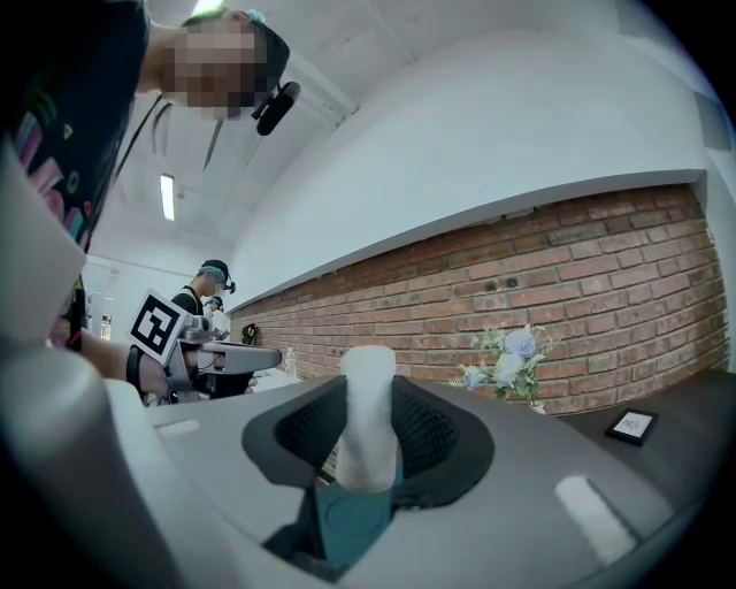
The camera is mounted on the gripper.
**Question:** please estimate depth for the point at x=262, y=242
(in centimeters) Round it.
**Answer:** about 167 cm

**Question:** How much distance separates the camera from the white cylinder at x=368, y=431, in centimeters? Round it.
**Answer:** about 10 cm

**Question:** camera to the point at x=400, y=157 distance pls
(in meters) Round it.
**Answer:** about 0.64 m

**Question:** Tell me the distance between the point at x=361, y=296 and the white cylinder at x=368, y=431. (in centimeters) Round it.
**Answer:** about 74 cm

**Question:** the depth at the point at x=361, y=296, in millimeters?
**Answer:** about 834 mm

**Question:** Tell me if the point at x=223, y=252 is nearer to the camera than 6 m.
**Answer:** yes

